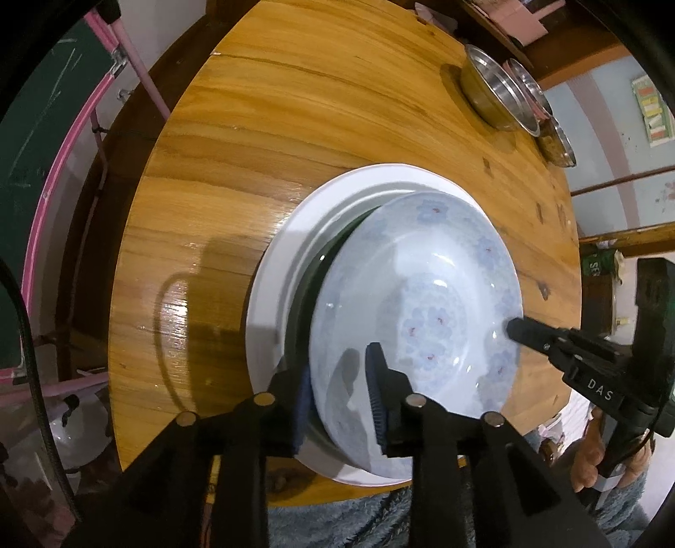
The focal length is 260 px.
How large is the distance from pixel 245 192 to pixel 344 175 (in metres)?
0.059

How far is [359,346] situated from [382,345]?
17 mm

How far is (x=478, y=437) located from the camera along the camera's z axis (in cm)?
6.2

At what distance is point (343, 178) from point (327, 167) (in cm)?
2.6

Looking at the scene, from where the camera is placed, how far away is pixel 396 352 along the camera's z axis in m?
0.152

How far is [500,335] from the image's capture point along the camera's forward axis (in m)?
0.175

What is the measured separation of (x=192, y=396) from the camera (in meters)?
0.120

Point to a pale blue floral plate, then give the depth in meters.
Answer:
(422, 304), 0.161 meters

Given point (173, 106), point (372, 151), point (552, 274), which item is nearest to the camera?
point (372, 151)

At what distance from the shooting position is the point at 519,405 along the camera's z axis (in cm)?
23.4

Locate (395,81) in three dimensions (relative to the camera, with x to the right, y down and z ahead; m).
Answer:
(0.058, -0.199, 0.192)

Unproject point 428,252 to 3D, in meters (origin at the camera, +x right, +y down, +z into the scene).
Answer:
(0.060, -0.021, 0.161)

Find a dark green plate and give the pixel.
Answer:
[320,269]

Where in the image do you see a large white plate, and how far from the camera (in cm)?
(287, 261), 12.7 cm

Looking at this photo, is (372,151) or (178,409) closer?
(178,409)

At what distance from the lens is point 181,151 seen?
0.124 metres

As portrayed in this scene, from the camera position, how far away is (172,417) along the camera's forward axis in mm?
113

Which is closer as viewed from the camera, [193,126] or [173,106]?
[193,126]

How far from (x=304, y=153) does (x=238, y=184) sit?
0.157 ft

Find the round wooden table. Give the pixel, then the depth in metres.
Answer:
[295, 105], 0.153 metres

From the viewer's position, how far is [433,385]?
0.160 metres
